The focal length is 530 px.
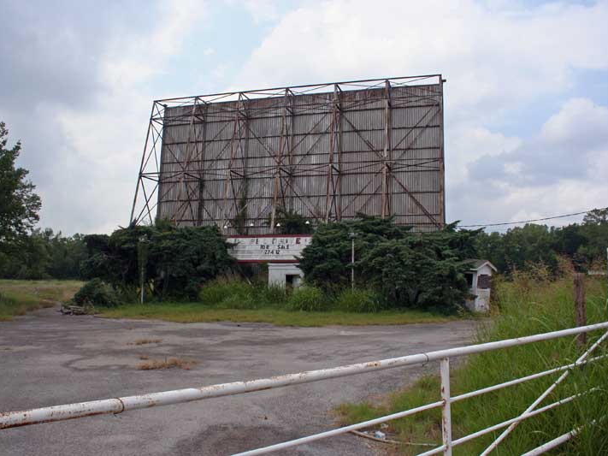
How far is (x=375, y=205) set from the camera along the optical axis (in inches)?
1274

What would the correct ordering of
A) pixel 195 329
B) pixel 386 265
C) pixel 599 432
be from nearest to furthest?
1. pixel 599 432
2. pixel 195 329
3. pixel 386 265

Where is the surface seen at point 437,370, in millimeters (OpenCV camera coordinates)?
(2067, 2199, 8245)

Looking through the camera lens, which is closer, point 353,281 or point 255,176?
point 353,281

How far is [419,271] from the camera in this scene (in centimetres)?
2126

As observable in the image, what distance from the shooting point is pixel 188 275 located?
26590 millimetres

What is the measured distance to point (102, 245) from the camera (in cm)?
2719

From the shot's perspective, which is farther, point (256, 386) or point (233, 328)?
point (233, 328)

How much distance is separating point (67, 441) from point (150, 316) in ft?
58.2

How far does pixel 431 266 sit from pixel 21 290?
31.5 meters

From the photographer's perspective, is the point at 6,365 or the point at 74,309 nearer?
the point at 6,365

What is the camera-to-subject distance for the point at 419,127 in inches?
1284

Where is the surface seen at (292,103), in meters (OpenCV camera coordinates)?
(-0.80, -8.31, 35.56)

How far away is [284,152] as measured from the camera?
35.0m

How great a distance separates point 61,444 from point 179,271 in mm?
21546

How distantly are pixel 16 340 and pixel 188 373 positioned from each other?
7534mm

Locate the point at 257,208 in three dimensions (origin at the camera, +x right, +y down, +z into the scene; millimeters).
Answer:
(-2975, -1270, 34162)

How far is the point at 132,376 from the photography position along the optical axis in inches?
326

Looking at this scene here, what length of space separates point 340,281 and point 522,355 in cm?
1813

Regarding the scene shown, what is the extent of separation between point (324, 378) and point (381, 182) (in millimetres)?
30296

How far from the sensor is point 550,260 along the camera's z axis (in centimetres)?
1158

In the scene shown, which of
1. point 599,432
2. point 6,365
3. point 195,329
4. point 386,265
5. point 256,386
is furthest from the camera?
point 386,265

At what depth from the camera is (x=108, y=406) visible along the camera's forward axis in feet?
6.45
